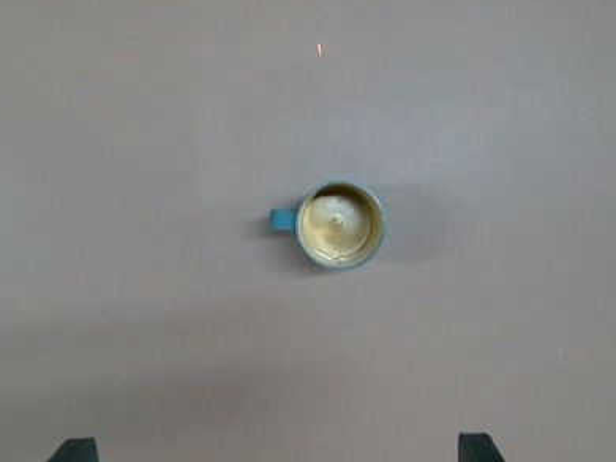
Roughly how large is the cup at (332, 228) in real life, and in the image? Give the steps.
True size ≈ 8.9 cm
Endpoints: (301, 245), (381, 204)
Size in pixels = √((381 − 301)² + (245 − 204)²) = 90 px
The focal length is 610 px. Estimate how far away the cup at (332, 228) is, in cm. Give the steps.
Depth = focal length × true size / size in pixels = 610 × 8.9 / 90 = 60.3 cm
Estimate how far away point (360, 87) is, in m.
0.648
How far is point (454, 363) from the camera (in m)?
0.657
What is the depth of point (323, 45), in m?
0.646
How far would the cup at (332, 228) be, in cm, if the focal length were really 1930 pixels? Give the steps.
Depth = focal length × true size / size in pixels = 1930 × 8.9 / 90 = 190.9 cm
